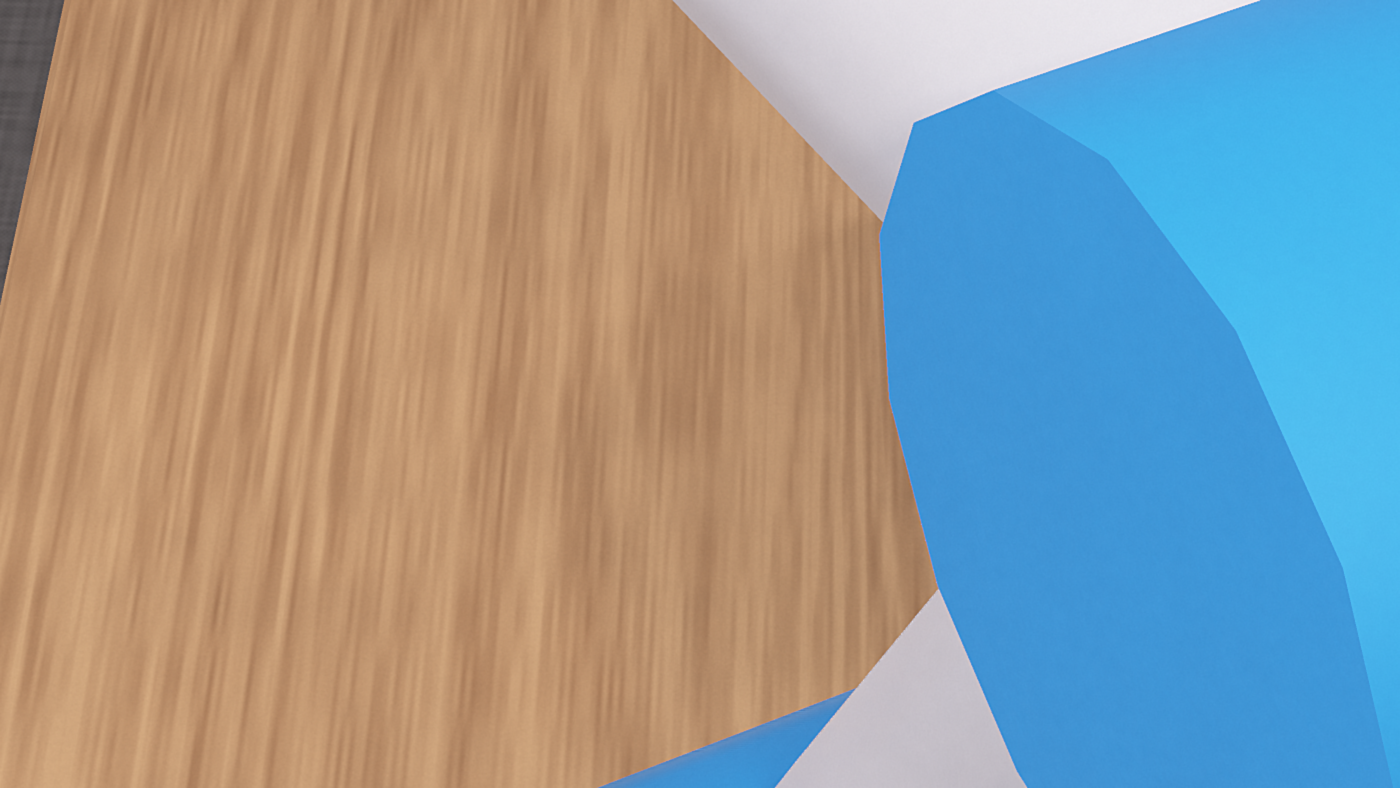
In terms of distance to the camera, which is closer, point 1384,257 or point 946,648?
point 1384,257

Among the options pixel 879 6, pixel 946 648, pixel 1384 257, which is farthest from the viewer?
pixel 946 648

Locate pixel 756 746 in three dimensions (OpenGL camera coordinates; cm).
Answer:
(0.7, -4.2, -42.9)

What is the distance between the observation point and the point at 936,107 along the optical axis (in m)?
0.269

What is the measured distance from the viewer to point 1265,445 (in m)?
0.211

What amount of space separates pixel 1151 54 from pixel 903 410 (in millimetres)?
43

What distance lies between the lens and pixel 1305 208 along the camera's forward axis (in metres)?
0.215

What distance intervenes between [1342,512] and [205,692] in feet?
1.532

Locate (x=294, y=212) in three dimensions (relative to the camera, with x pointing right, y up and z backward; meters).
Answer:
(-0.082, 0.037, -0.732)

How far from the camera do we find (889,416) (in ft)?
2.292

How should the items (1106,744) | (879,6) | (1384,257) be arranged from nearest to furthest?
(1384,257) → (1106,744) → (879,6)

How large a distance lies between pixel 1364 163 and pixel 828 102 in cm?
7.3

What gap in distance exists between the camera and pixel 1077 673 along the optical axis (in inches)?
9.85

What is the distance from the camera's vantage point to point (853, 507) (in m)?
0.684

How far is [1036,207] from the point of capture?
0.230 m

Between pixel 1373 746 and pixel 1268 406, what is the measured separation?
2.1cm

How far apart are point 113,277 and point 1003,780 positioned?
1.455ft

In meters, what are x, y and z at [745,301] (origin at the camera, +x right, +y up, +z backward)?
(0.009, 0.018, -0.718)

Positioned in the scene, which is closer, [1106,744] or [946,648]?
[1106,744]

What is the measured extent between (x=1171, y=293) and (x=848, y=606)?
1.494 ft

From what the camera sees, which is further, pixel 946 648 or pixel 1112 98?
pixel 946 648

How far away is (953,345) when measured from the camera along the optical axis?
0.825 feet

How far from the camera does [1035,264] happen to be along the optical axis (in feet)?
0.765
